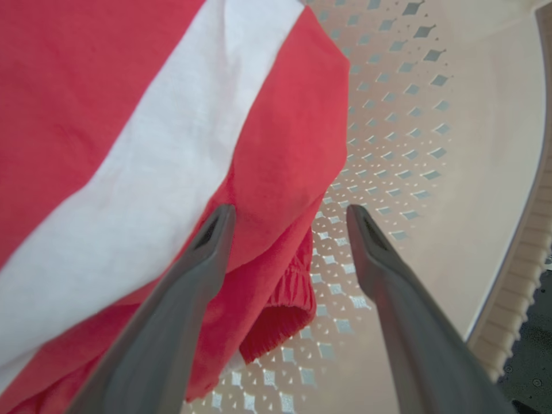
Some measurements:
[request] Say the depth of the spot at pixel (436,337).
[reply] 6.2 cm
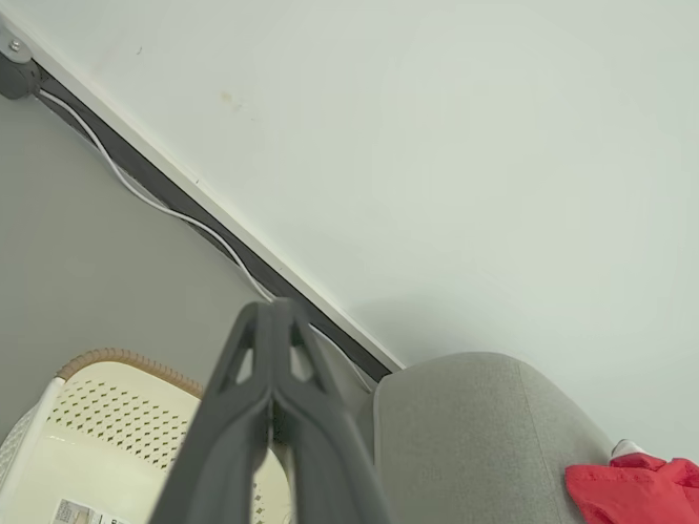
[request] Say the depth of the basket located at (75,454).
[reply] 43.7 cm
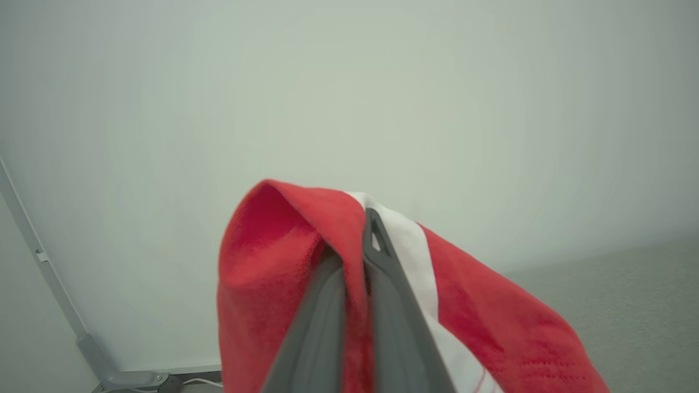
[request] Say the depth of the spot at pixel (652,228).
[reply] 53.7 cm
